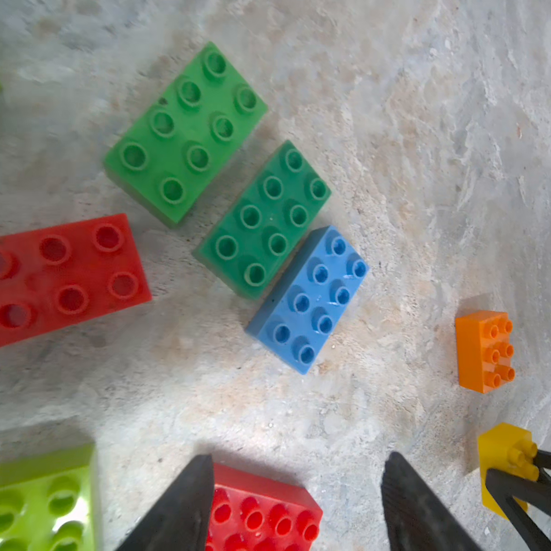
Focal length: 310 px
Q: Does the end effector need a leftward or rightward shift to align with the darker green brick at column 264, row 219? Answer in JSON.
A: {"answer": "left"}
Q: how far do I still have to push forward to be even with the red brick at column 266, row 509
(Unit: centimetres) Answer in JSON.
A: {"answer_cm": 2.1}
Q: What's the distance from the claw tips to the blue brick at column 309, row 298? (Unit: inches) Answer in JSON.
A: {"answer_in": 2.5}
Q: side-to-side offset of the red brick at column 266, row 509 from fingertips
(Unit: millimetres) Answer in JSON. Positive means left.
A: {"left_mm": 15}
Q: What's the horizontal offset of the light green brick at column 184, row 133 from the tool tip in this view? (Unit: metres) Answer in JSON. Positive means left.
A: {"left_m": 0.043}
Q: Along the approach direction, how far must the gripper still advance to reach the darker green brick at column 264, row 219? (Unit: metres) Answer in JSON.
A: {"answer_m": 0.067}
